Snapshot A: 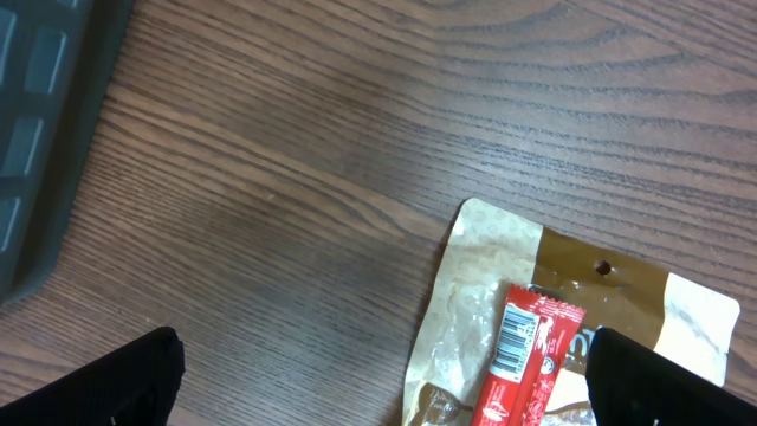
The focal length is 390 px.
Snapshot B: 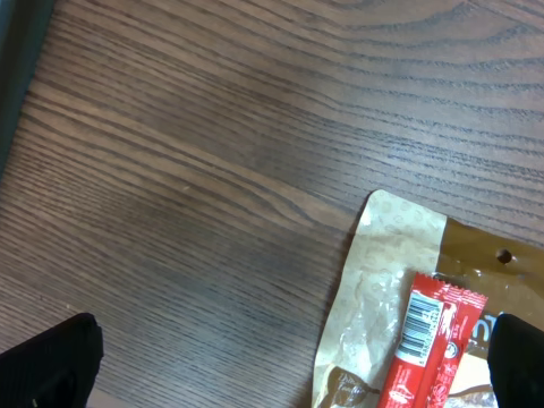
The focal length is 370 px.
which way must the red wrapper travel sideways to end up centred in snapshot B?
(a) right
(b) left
b
